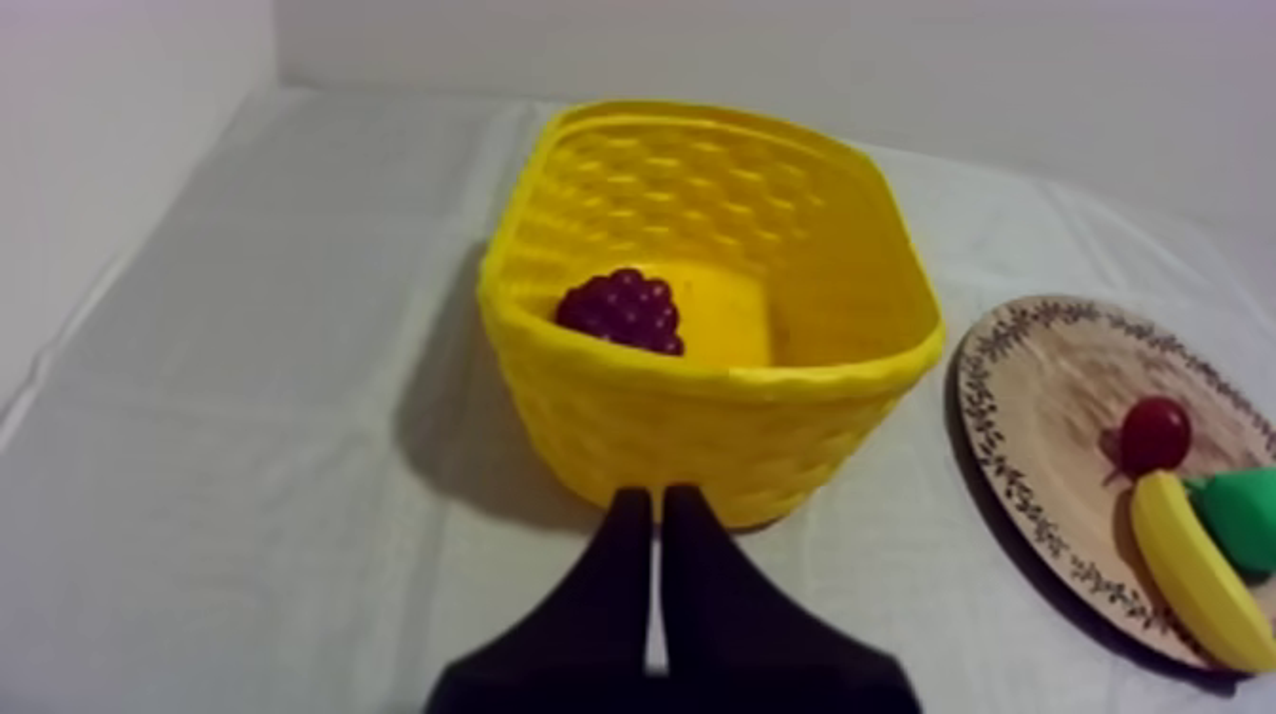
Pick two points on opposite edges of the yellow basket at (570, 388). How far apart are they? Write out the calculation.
Actual span: about 18.5 cm
Edge pixels: (479, 276), (941, 353)
Apparent span = sqrt((941 - 479)^2 + (353 - 276)^2) = 468 px
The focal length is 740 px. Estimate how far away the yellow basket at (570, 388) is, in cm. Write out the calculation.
Depth = focal length * actual span / apparent span = 740 * 18.5 / 468 = 29.3 cm
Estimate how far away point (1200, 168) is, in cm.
67.0
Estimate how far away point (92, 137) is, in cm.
36.7
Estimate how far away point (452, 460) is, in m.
0.349
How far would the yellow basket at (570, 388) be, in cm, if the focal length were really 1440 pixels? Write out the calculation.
Depth = focal length * actual span / apparent span = 1440 * 18.5 / 468 = 56.9 cm
